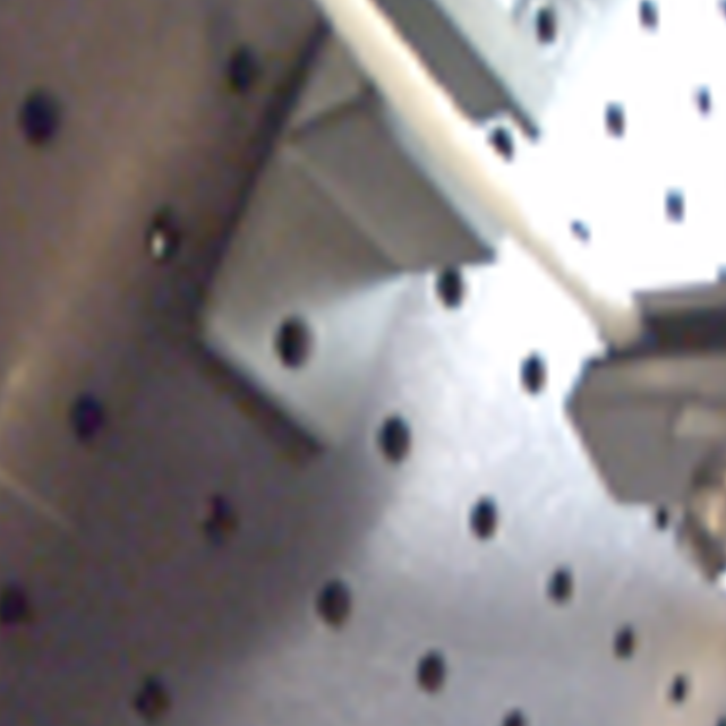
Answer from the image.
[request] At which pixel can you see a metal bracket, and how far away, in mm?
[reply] (354, 200), 143 millimeters
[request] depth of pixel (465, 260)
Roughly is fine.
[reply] 138 millimeters.
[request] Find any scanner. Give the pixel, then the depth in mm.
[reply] I can't spot any scanner.
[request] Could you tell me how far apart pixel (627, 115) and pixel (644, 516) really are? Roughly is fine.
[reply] 68 millimeters.
